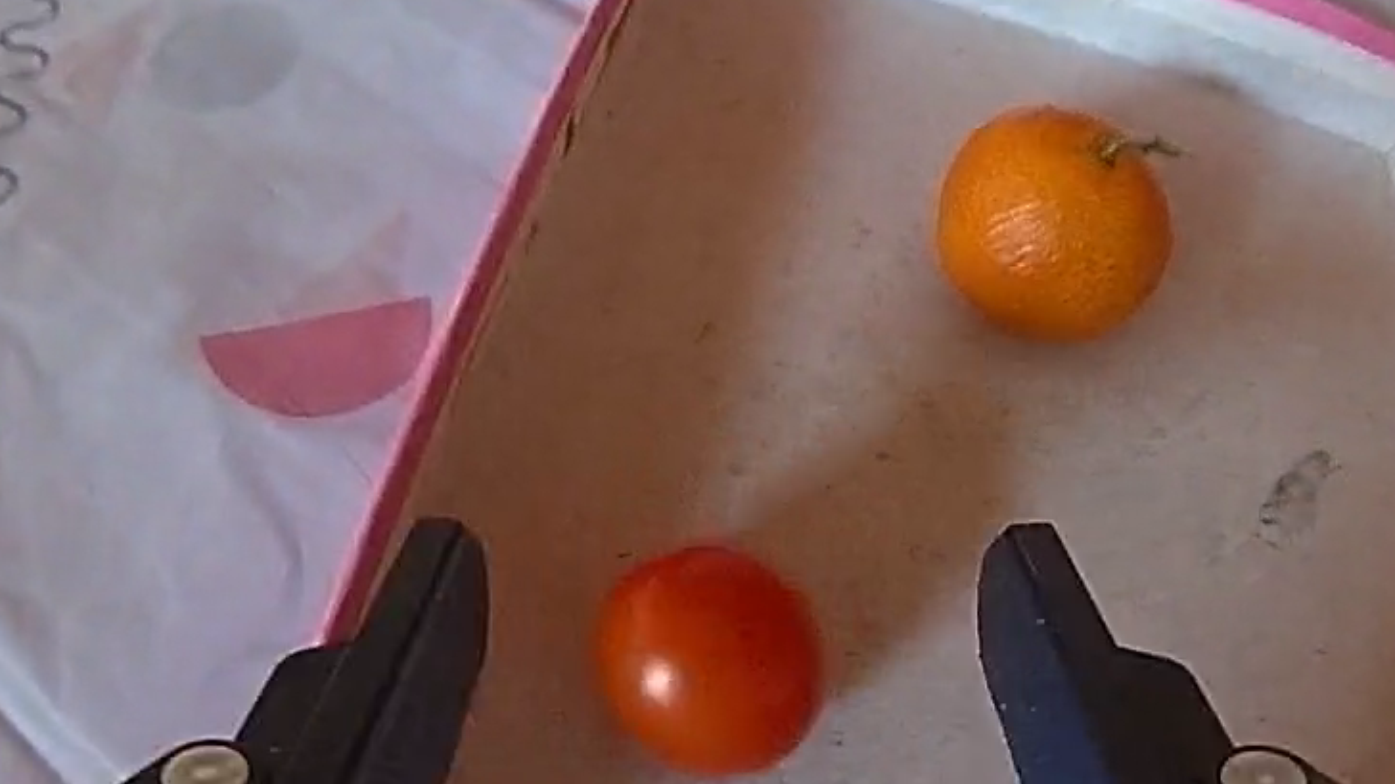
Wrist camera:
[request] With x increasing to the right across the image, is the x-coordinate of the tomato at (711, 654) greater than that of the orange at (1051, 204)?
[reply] no
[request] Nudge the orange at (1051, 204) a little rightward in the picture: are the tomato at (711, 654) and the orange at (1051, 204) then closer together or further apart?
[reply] further apart
